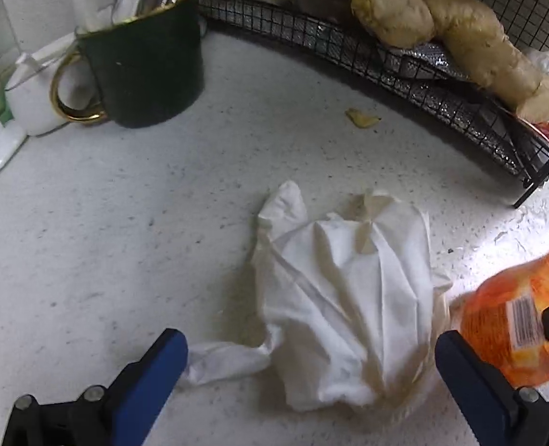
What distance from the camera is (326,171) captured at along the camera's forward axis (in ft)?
0.525

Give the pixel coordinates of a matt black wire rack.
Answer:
(401, 81)

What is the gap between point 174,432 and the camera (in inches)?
3.75

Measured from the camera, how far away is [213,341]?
0.114m

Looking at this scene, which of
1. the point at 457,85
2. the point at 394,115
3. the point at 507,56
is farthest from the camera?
the point at 394,115

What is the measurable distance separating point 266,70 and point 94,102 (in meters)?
0.133

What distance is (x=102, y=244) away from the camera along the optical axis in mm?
138

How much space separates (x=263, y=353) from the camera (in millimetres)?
102

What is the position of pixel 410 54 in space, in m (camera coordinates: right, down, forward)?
(0.085, -0.113, 0.157)

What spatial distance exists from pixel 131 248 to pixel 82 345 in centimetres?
5.6

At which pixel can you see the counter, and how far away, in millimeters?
(64, 259), 134 millimeters

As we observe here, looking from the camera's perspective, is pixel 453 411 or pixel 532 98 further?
pixel 532 98

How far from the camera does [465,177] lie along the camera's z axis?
162mm

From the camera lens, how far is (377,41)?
0.168m

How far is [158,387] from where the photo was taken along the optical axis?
0.078 metres

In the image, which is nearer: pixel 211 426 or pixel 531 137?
pixel 211 426

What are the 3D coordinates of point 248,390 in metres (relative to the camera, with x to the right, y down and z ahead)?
(-0.012, 0.067, 0.106)

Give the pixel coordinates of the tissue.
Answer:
[348,307]

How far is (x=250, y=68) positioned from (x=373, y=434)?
249 mm

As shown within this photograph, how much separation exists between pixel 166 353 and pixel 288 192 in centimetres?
9.8
